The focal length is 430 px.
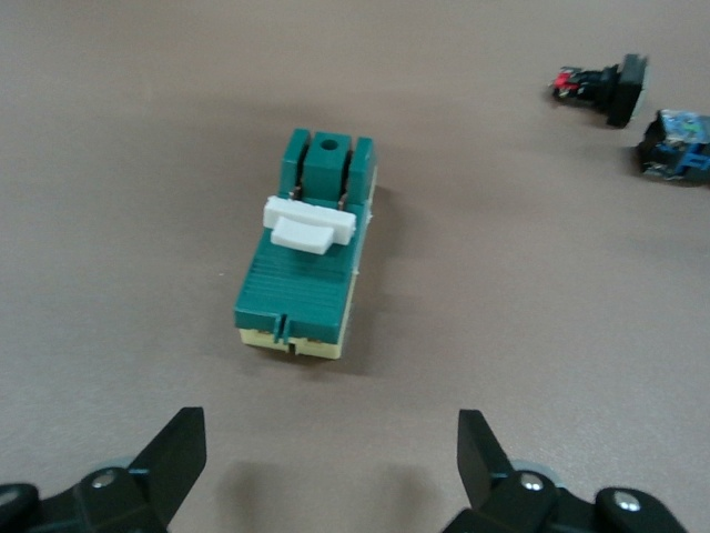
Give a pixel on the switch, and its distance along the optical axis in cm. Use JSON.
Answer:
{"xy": [311, 267], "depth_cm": 18.3}

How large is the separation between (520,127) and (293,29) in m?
0.228

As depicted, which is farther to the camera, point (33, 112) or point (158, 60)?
point (158, 60)

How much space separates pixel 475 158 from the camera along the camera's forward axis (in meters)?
0.289

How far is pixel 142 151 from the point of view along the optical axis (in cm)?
27.6

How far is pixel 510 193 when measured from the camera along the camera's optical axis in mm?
269

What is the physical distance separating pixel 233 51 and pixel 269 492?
0.346m

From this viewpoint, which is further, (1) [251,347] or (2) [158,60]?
(2) [158,60]

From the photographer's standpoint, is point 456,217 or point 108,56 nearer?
point 456,217

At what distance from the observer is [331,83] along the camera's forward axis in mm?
338

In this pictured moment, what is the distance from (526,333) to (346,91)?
0.752 ft

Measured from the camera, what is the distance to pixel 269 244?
18.9cm

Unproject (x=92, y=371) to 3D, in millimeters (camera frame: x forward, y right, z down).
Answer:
(183, -114, 43)

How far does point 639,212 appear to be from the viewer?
0.264 meters

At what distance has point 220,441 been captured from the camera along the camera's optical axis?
0.168 m

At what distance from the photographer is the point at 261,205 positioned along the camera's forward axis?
250 mm

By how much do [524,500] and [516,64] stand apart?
37.6 centimetres

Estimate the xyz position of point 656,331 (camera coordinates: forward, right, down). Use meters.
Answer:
(0.210, 0.147, 0.030)
